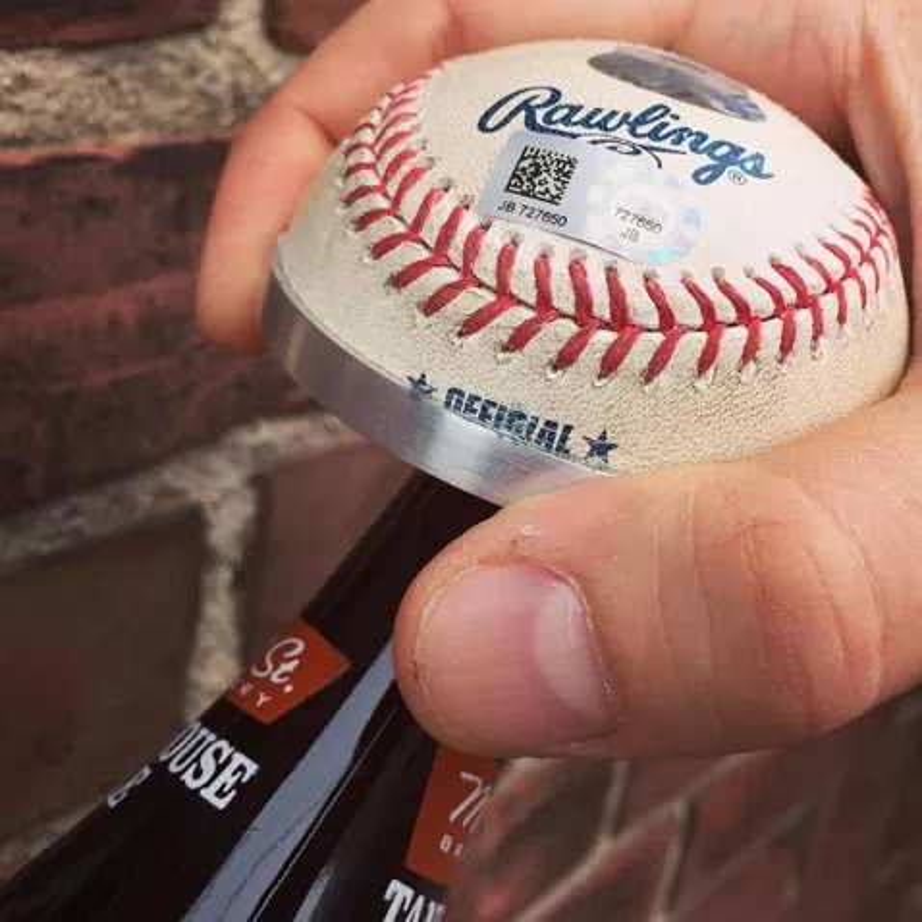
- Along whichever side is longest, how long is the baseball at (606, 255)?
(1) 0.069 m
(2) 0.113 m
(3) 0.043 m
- (1)
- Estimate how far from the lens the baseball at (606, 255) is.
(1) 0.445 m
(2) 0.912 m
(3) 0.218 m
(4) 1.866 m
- (3)
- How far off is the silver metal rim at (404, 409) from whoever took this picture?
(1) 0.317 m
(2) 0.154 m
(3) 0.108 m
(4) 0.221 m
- (4)
